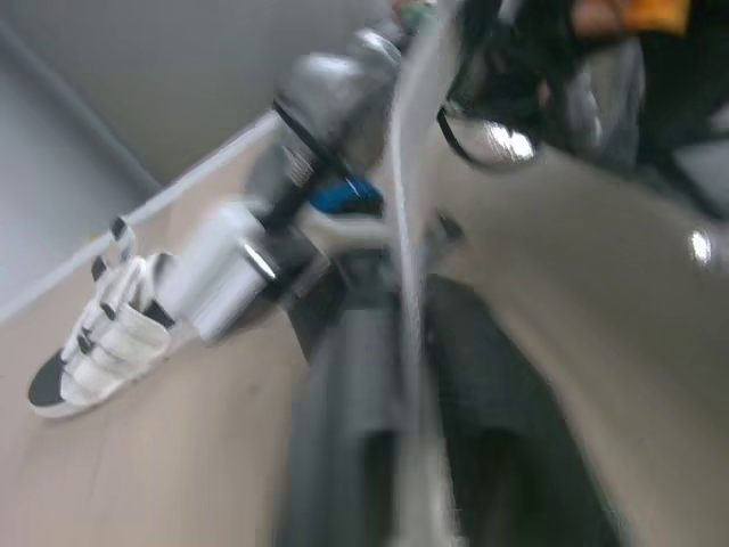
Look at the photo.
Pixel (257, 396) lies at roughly two hundred ninety millimetres from the camera.
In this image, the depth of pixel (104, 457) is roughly three hundred thirty-five millimetres.
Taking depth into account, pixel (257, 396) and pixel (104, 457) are one hundred fifty millimetres apart.
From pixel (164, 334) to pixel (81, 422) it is one hundred thirty-four millimetres.
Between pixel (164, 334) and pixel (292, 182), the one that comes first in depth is pixel (292, 182).
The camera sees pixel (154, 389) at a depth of three hundred sixty-five millimetres.
